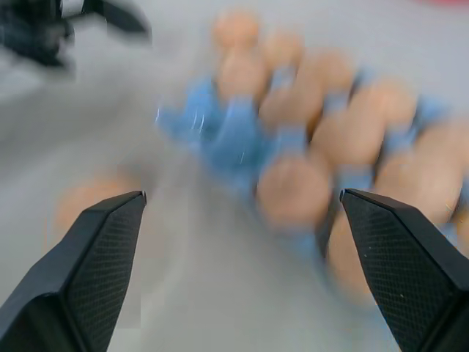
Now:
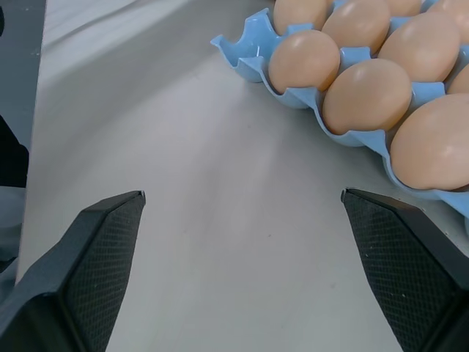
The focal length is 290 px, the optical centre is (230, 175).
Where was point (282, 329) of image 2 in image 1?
out of view
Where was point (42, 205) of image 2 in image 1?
out of view
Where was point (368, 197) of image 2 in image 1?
on the gripper
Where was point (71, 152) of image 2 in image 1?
out of view
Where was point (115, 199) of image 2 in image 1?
on the gripper
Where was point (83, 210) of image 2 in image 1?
on the gripper
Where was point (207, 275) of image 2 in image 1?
out of view
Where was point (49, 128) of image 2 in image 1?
out of view
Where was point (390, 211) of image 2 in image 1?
on the gripper
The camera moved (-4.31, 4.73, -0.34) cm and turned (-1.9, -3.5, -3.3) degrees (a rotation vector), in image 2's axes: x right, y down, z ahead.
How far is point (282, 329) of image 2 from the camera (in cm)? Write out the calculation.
Same point in image 1: out of view, so can't triangulate
Estimated depth: about 12.9 cm
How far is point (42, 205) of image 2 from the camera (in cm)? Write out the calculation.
Same point in image 1: out of view, so can't triangulate
Estimated depth: about 18.6 cm
